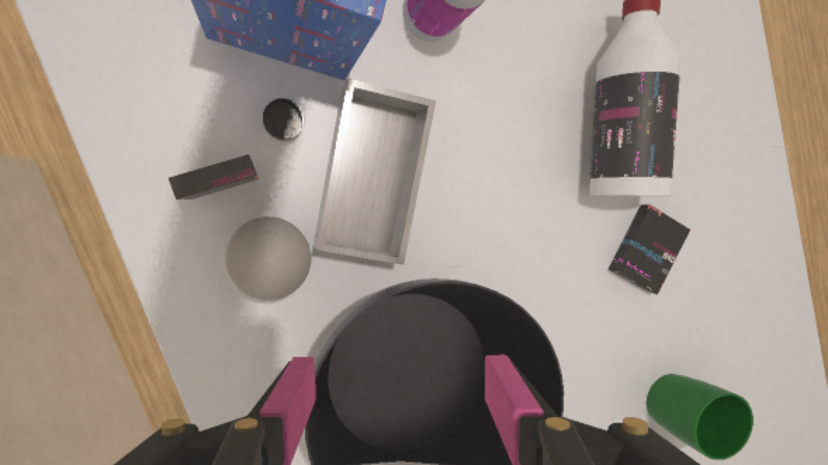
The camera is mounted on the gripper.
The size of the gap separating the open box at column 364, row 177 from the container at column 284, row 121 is 0.027 metres.
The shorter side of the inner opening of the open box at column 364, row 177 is 0.062 metres.
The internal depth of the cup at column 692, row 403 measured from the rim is 0.065 metres.
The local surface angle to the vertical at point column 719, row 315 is 90 degrees.
